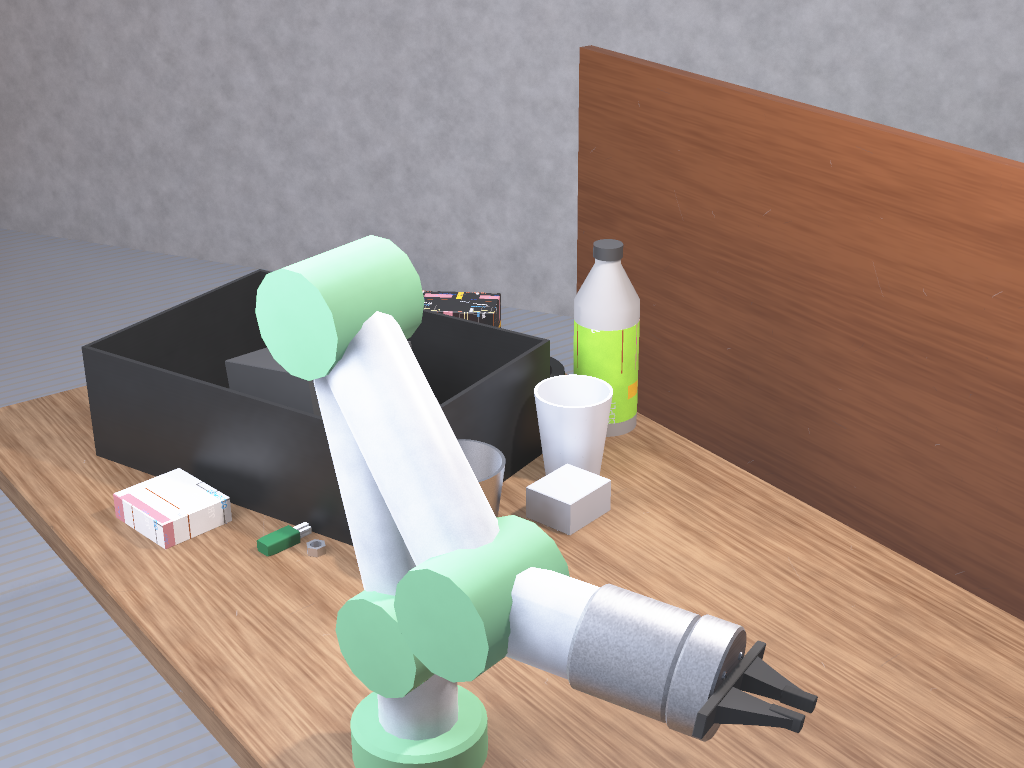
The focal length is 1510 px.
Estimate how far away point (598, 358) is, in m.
1.532
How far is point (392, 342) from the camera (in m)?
0.960
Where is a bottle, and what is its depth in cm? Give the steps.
Position in the image: (609, 333)
Edges: (574, 337), (638, 338)
Apparent span = sqrt((638 - 574)**2 + (338 - 337)**2) = 64 px
Actual span ~ 6.5 cm
Distance from the camera = focal length * actual span / apparent span = 1510 * 6.5 / 64 = 153.4 cm
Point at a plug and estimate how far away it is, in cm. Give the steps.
Position in the image: (282, 539)
Edges: (258, 550), (309, 526)
Apparent span = sqrt((309 - 258)**2 + (550 - 526)**2) = 56 px
Actual span ~ 5.3 cm
Distance from the camera = focal length * actual span / apparent span = 1510 * 5.3 / 56 = 142.9 cm
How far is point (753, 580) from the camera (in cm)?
131.3
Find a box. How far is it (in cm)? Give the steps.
Position in the image: (568, 499)
Edges: (530, 485), (604, 512)
Apparent span = sqrt((604 - 530)**2 + (512 - 485)**2) = 79 px
Actual span ~ 7.5 cm
Distance from the camera = focal length * actual span / apparent span = 1510 * 7.5 / 79 = 143.4 cm
